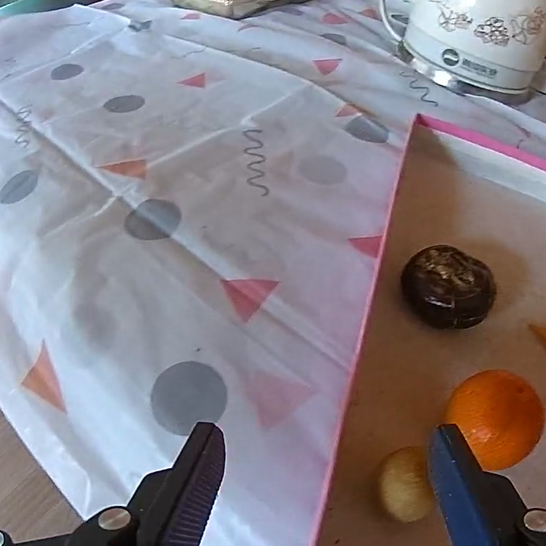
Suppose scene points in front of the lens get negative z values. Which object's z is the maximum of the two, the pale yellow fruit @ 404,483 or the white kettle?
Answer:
the pale yellow fruit
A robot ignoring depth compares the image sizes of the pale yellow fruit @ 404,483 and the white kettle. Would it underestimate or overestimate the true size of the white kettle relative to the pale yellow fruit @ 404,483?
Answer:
underestimate
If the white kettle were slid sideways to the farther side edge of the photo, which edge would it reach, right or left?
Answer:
left
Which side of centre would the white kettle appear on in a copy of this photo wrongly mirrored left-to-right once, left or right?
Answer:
left
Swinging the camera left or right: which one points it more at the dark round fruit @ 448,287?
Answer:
right
